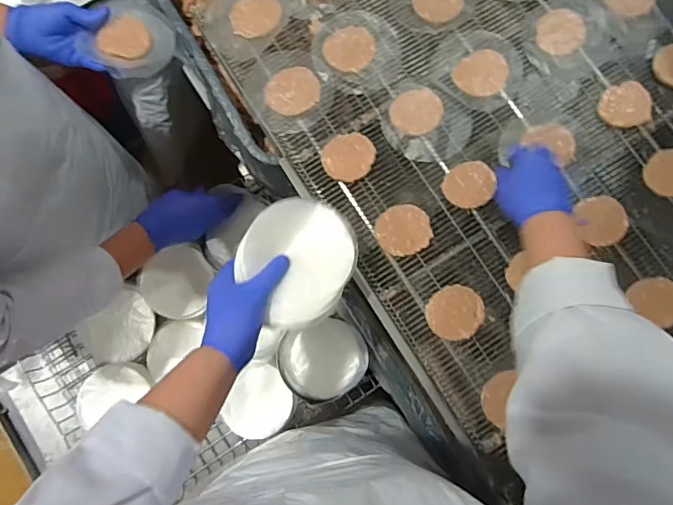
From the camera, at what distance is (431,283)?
0.620 m

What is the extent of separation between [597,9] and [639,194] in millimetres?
267

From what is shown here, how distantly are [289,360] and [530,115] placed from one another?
51.5cm

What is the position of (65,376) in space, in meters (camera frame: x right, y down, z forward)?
(-0.485, 0.223, 0.866)

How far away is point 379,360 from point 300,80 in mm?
442

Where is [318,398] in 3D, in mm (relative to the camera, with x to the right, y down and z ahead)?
(-30, 242, 798)

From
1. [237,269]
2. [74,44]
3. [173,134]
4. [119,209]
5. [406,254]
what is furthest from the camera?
[173,134]

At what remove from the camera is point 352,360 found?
78.7 centimetres

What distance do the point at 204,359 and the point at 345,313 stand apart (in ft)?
1.176

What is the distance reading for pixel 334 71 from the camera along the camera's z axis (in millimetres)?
665

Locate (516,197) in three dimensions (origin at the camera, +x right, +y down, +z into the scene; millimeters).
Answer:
(204, -62, 546)

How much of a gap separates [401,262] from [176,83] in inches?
29.33

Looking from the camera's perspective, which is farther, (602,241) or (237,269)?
(602,241)

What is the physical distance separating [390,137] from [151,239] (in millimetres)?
387

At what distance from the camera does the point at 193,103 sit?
1.147m

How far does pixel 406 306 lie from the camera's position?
62.1cm

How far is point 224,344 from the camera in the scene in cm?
48.9

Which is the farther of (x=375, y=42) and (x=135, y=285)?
(x=135, y=285)

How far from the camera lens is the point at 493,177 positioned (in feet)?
2.091

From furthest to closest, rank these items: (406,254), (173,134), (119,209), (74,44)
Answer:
(173,134)
(119,209)
(74,44)
(406,254)

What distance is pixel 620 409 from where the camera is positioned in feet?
1.172

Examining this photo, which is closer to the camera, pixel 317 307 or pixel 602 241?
pixel 317 307

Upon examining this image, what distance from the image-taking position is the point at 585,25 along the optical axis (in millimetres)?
676
